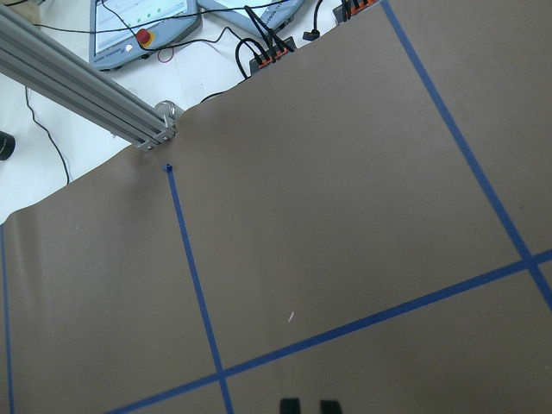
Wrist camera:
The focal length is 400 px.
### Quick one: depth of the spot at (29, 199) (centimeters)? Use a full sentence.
In this image, the depth of the spot at (29, 199) is roughly 97.1 cm.

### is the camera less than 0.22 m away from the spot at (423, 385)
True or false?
False.

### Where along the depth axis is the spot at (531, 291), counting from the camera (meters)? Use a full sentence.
The distance from the camera to the spot at (531, 291) is 0.411 m.

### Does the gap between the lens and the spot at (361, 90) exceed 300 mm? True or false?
True.

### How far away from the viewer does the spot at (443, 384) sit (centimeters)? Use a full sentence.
In camera coordinates, the spot at (443, 384) has a depth of 42.1 cm.

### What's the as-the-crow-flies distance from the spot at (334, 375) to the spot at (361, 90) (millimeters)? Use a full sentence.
In the real scene, the spot at (334, 375) and the spot at (361, 90) are separated by 369 mm, point to point.

